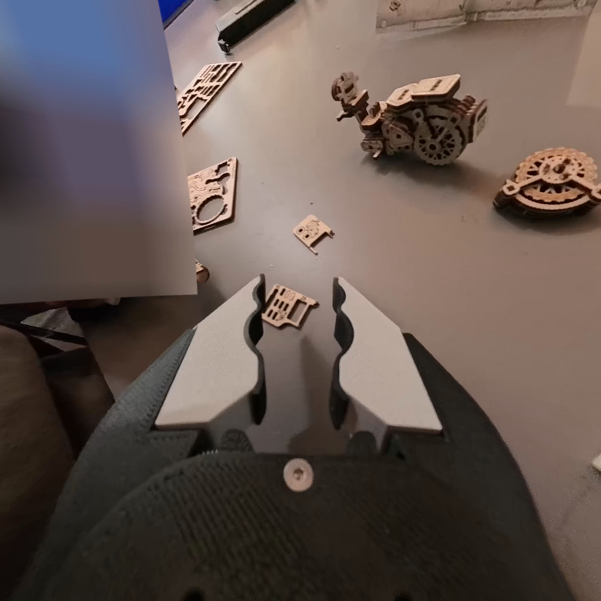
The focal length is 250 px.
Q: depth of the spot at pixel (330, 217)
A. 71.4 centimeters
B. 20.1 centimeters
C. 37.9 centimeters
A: B.
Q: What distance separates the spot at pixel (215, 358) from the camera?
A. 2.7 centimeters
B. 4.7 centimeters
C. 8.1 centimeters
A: C.
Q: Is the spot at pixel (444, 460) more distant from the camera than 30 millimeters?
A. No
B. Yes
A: B.
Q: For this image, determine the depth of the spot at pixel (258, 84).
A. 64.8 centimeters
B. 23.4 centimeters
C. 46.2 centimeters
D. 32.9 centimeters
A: D.
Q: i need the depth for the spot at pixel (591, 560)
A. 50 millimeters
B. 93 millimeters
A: B.
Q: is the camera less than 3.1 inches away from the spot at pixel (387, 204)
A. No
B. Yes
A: A.
